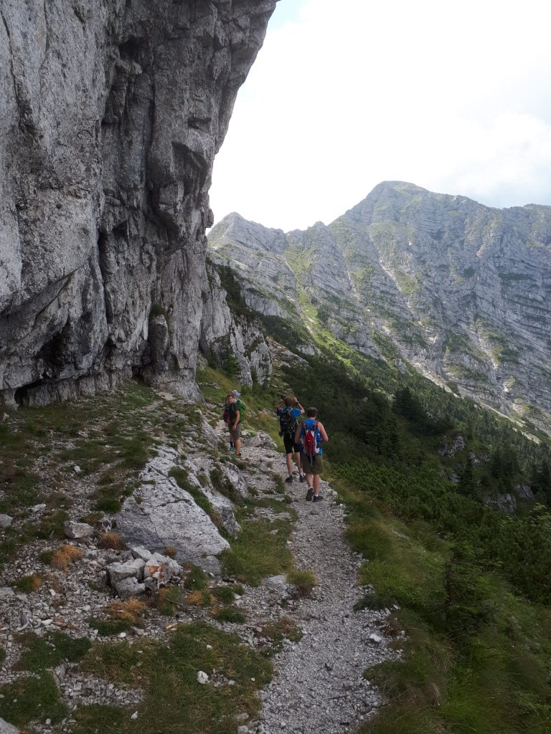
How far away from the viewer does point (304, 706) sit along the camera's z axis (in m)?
6.19

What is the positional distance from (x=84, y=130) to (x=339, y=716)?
844 inches

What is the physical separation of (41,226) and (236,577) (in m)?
14.2

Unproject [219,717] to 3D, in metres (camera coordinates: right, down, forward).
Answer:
(-0.79, 4.94, 5.60)

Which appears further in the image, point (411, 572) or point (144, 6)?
point (144, 6)

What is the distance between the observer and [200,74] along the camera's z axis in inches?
1140

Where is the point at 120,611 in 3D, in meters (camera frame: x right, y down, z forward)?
(-2.83, 4.48, 7.30)

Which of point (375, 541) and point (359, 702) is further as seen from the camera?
point (375, 541)

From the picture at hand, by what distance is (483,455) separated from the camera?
238ft

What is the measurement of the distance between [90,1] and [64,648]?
23666 mm

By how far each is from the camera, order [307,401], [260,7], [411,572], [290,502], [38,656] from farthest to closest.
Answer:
1. [307,401]
2. [260,7]
3. [290,502]
4. [411,572]
5. [38,656]

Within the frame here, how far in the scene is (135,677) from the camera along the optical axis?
596 centimetres

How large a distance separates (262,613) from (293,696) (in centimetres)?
221

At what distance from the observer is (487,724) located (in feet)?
20.0

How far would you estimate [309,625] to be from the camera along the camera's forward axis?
8367 mm

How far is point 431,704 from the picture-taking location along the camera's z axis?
20.2ft

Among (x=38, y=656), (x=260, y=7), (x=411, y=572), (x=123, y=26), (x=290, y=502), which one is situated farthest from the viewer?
(x=260, y=7)

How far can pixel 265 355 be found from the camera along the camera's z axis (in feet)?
206

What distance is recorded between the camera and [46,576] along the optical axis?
25.6 feet

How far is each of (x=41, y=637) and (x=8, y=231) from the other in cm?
1151

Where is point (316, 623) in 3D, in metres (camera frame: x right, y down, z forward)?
(0.87, 5.44, 8.43)

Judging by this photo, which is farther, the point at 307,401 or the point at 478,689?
the point at 307,401

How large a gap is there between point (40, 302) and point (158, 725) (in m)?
15.5
